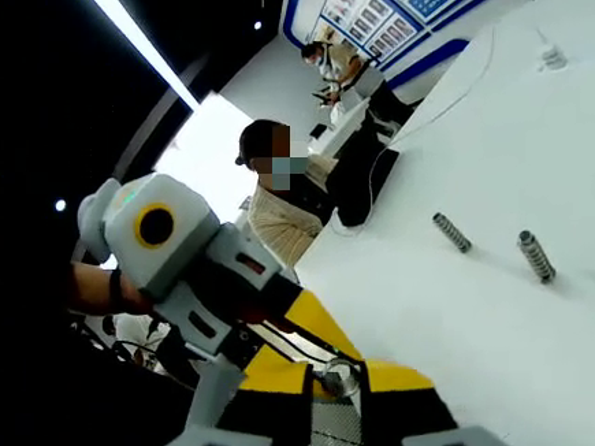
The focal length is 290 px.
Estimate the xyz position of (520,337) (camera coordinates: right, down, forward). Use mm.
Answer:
(169, 90, 161)

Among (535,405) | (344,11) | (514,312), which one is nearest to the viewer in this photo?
(535,405)

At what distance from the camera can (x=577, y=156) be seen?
7.36 inches

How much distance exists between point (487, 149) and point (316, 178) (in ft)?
2.288

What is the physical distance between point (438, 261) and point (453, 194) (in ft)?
0.385

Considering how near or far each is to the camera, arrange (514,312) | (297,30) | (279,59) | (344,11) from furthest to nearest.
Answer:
(279,59), (297,30), (344,11), (514,312)

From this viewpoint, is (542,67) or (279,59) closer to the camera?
(542,67)

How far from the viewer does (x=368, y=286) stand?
41.6 centimetres

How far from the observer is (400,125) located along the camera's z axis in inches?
94.18

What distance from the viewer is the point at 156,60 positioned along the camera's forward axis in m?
2.175

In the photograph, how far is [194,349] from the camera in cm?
15.5

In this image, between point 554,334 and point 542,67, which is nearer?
point 554,334

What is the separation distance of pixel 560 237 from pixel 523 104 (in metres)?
0.279

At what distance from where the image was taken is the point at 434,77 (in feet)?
9.060

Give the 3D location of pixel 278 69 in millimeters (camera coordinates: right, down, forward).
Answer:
(-398, -2614, 4421)

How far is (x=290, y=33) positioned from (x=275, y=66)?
63.7 cm

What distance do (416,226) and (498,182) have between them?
14.5 cm

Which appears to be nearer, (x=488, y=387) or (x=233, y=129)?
(x=488, y=387)

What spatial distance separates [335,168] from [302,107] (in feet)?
14.272

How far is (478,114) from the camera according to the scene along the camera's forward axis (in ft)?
1.434

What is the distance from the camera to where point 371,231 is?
0.530 metres

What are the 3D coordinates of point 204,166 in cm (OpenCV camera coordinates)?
(-152.5, -91.1, 445.5)

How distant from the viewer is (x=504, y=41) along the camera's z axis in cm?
51.7
